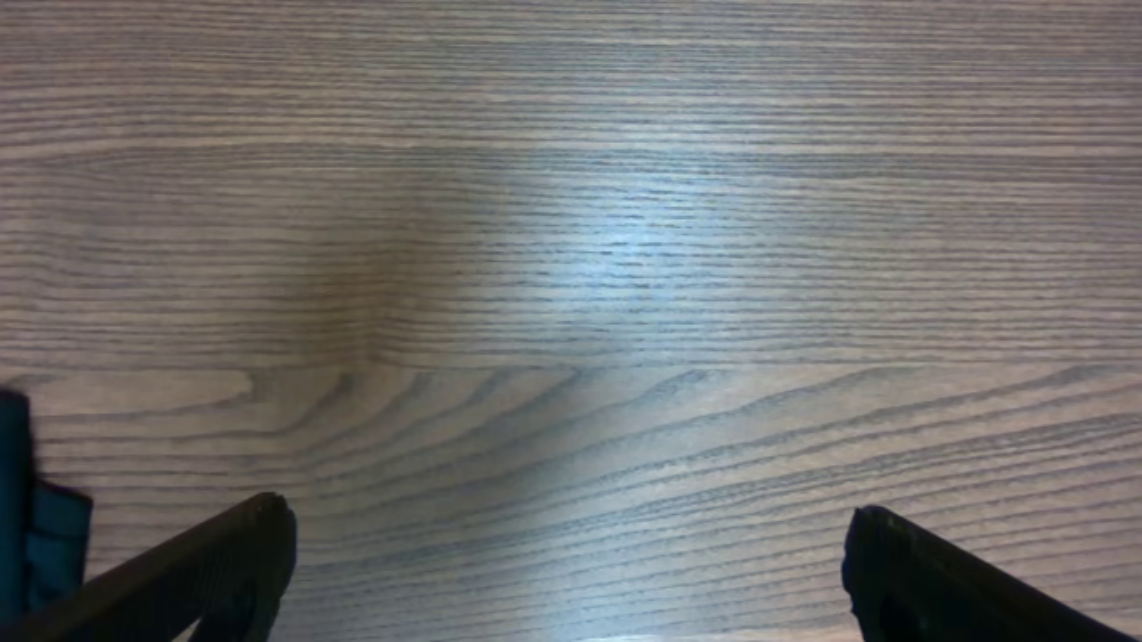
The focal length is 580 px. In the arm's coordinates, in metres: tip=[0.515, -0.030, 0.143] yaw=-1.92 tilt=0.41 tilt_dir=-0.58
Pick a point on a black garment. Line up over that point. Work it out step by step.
Black garment: at (45, 510)
Spot straight below the gripper: (536, 383)
Offset right in the picture: about -0.189 m
Offset up in the picture: about -0.048 m
Picture right, in the arm's axes = (cos(yaw), sin(yaw)) = (cos(-1.92), sin(-1.92)) = (-0.342, -0.940)
Picture up, in the arm's axes = (-sin(yaw), cos(yaw)) = (0.940, -0.342)
Move = offset right * picture right + offset up * picture up = -0.189 * (-0.342, -0.940) + (-0.048) * (0.940, -0.342) = (0.020, 0.194) m
Goal = tip + move = (0.515, -0.030) + (0.020, 0.194) = (0.535, 0.164) m
Distance to move = sqrt(0.020^2 + 0.194^2) = 0.195 m
Lined up before moving (within 0.02 m)? 0.195 >= 0.02, so no
